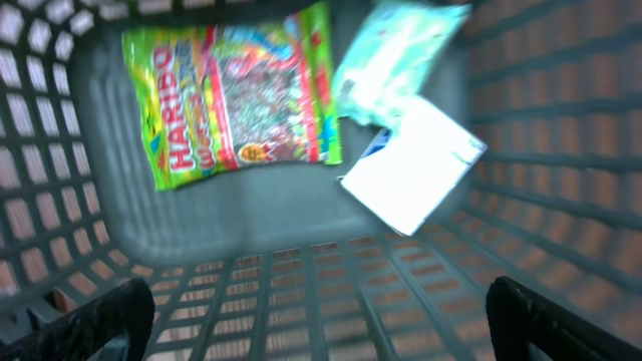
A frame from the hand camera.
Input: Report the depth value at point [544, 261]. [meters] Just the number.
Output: 0.219
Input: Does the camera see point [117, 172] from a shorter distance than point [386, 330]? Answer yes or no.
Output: No
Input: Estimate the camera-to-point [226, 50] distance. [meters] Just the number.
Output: 0.274
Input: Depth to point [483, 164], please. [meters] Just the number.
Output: 0.303
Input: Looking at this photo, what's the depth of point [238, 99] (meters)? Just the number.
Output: 0.278
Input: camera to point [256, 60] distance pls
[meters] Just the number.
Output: 0.276
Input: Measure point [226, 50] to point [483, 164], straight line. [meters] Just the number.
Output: 0.252
